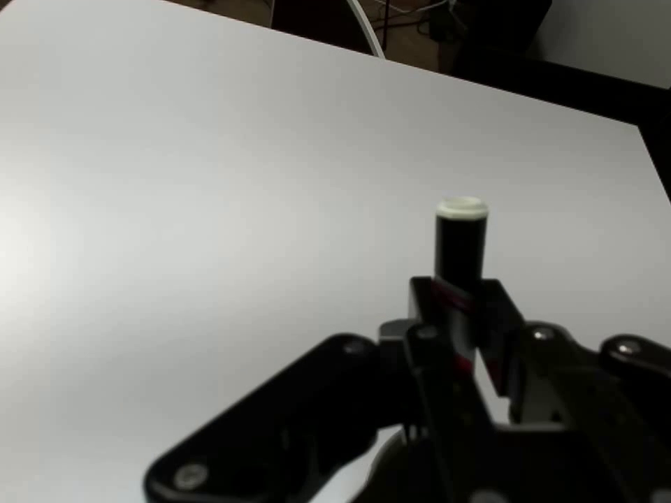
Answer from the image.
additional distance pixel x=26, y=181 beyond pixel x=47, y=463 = 121 mm
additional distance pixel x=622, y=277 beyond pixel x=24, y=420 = 187 mm
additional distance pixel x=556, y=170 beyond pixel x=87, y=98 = 91 mm
